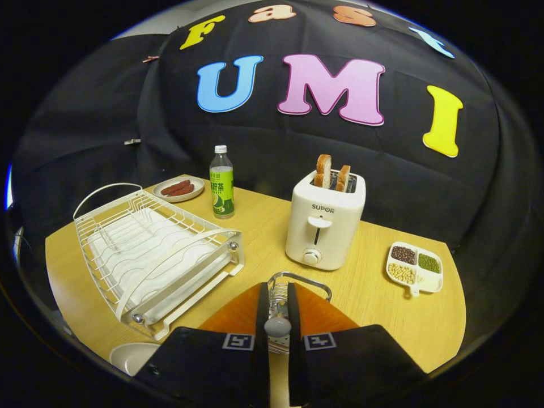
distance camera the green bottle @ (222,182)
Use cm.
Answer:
42.6 centimetres.
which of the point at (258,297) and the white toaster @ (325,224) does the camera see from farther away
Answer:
The white toaster @ (325,224).
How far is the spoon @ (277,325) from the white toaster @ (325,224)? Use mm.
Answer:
203 millimetres.
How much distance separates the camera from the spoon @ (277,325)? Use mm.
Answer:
77 millimetres.
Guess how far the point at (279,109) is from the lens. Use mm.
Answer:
536 millimetres.
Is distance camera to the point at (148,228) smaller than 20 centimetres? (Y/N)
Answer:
N.
